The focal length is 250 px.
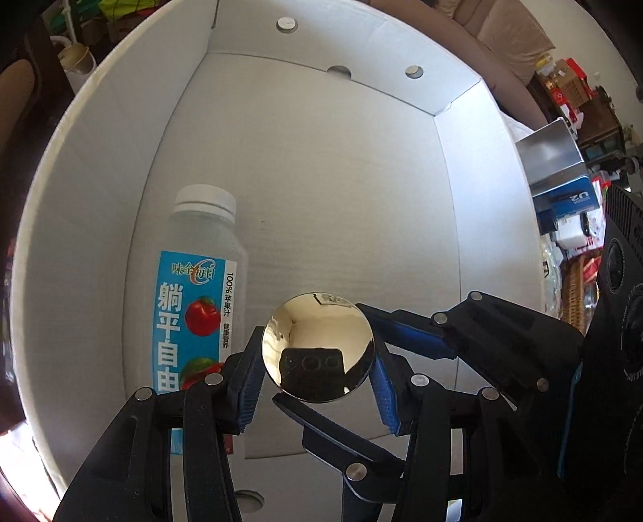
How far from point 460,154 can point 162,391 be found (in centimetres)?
34.2

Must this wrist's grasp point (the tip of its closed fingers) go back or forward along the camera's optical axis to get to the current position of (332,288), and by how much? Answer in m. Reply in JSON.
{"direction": "forward", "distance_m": 0.055}

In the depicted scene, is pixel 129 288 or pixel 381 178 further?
pixel 381 178

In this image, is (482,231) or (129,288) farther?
(482,231)

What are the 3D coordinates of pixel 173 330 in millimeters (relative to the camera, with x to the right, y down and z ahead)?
(-71, 32, 104)

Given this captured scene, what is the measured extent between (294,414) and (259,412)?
9.5cm

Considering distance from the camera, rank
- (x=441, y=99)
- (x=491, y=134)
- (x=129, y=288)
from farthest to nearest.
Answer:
(x=441, y=99) > (x=491, y=134) > (x=129, y=288)

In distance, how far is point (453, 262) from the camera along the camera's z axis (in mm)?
234

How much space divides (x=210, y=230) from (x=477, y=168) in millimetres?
262

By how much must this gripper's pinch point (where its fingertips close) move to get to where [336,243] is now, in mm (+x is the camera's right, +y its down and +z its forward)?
(16, -52, 62)

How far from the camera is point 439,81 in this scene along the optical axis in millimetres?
205

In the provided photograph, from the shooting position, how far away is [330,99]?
213 millimetres

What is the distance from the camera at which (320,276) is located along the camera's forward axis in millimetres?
184

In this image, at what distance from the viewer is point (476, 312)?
0.318ft

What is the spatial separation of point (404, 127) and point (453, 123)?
7.1 cm

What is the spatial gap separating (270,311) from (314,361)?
3.16 inches

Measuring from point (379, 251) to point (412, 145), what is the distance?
0.139 metres

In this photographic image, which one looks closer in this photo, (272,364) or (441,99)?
(272,364)

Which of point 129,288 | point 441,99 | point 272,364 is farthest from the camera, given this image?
point 441,99

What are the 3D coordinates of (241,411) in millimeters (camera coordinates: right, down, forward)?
(-24, 47, 66)

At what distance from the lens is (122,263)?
0.387 ft

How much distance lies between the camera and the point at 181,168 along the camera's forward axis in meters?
0.157

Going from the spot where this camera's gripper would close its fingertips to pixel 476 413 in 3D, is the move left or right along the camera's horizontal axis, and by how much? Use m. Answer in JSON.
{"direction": "right", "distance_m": 0.052}

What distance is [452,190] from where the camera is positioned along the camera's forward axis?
0.249 metres

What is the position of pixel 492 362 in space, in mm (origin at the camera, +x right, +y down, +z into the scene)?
(69, 39, 74)

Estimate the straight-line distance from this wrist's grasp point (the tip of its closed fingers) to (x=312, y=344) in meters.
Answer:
0.034

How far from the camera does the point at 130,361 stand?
11.7 centimetres
